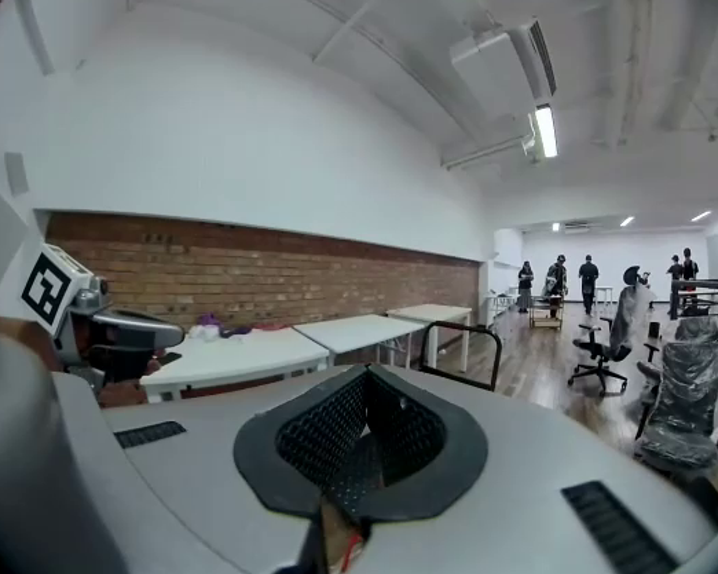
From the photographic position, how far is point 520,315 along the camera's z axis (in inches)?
188.33

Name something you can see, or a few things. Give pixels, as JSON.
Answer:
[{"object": "cart handle", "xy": [475, 336]}]

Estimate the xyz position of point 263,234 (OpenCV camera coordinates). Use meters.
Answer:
(-0.661, -0.351, 1.329)

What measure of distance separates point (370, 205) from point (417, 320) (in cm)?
110.7

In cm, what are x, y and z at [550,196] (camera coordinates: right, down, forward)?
(337.7, -151.5, 262.2)

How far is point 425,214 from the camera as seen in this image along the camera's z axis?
2306 millimetres

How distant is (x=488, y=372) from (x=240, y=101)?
11.244ft

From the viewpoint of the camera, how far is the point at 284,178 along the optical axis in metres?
1.24

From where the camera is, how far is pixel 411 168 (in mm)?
2124

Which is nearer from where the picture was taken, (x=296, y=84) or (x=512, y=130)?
(x=296, y=84)

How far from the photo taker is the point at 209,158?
0.94 meters

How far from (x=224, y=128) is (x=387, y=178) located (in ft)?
4.78

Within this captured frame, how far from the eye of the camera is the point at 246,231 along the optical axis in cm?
125.7

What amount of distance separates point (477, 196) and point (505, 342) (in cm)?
275.9

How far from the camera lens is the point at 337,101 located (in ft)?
4.68

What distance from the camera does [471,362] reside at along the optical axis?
2454 millimetres

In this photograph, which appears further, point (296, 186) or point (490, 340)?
point (490, 340)

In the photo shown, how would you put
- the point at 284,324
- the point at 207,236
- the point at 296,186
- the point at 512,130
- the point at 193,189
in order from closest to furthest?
the point at 193,189 < the point at 207,236 < the point at 296,186 < the point at 284,324 < the point at 512,130
